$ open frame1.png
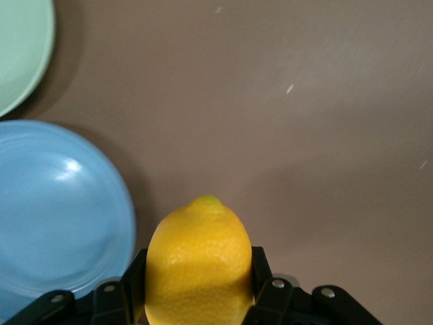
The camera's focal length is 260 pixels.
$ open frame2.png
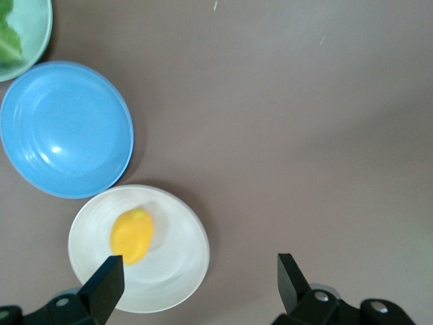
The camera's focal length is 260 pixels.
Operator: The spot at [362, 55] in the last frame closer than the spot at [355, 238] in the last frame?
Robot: yes
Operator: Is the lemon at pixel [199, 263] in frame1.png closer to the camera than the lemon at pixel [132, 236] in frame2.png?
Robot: yes
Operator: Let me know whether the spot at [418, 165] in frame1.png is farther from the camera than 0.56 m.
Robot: no
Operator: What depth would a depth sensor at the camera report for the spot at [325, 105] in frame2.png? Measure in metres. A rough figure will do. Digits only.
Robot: 0.39
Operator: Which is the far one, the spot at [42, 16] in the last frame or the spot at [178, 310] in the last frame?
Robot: spot at [178, 310] in the last frame
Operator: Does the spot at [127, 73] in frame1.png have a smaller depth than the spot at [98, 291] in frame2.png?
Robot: no
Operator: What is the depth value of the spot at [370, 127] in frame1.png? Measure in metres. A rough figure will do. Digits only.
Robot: 0.26
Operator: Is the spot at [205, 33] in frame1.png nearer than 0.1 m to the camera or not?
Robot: no
